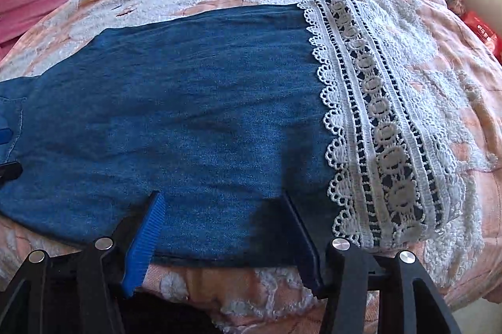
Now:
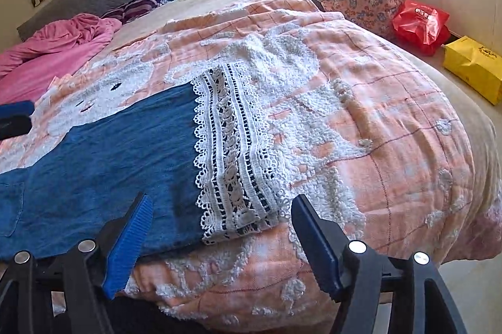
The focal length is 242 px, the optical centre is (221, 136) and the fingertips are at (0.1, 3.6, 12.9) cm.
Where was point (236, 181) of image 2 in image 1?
[404, 175]
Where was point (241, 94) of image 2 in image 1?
[380, 43]
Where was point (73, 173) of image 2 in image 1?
[97, 89]
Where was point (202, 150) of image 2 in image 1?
[333, 104]
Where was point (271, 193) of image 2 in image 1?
[449, 205]
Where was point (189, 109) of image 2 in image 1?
[300, 37]
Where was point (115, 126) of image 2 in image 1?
[173, 35]
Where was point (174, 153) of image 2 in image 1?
[285, 97]
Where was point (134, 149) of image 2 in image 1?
[210, 69]
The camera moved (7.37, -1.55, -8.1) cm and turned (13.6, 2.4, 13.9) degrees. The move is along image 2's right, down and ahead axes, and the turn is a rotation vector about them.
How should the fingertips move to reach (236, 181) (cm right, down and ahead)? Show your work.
In image 1: (404, 175)
Lens distortion: too large to triangulate
Depth ≈ 17.3 cm
Right of the camera = (x - centre x) × depth / focal length = (236 - 221) × 17.3 / 242 = 1.1 cm
Down from the camera = (y - centre y) × depth / focal length = (181 - 136) × 17.3 / 242 = 3.2 cm
Offset = (right, down, depth) - fingertips = (1.1, 3.2, 17.3) - (0.1, 3.6, 12.9) = (1.0, -0.4, 4.4) cm
If I closed now, would that point be between the fingertips? no
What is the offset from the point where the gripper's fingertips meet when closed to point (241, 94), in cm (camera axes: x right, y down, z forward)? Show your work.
In image 1: (380, 43)
Lens distortion: too large to triangulate
Depth ≈ 25.1 cm
Right of the camera = (x - centre x) × depth / focal length = (241 - 221) × 25.1 / 242 = 2.1 cm
Down from the camera = (y - centre y) × depth / focal length = (94 - 136) × 25.1 / 242 = -4.4 cm
Offset = (right, down, depth) - fingertips = (2.1, -4.4, 25.1) - (0.1, 3.6, 12.9) = (2.0, -8.0, 12.2) cm
If I closed now, would that point be between the fingertips? no
